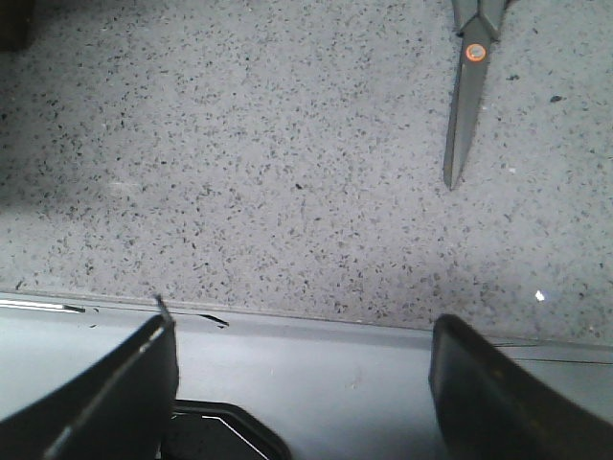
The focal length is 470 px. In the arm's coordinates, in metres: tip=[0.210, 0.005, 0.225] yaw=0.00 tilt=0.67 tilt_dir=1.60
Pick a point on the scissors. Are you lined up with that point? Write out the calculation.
Scissors: at (477, 16)
Spot straight below the gripper: (316, 359)
Offset right in the image: about 0.099 m
Offset up in the image: about 0.188 m
Image right, in the arm's axes = (cos(yaw), sin(yaw)) = (cos(0.00), sin(0.00)) = (1.000, 0.000)
Image up, in the arm's axes = (-sin(yaw), cos(yaw)) = (0.000, 1.000)
Move = offset right * image right + offset up * image up = 0.099 * (1.000, 0.000) + 0.188 * (0.000, 1.000) = (0.099, 0.188) m
Target = tip + move = (0.210, 0.005) + (0.099, 0.188) = (0.309, 0.193) m
Length of the move = sqrt(0.099^2 + 0.188^2) = 0.212 m
Lined up (within 0.02 m)? 0.212 >= 0.02, so no
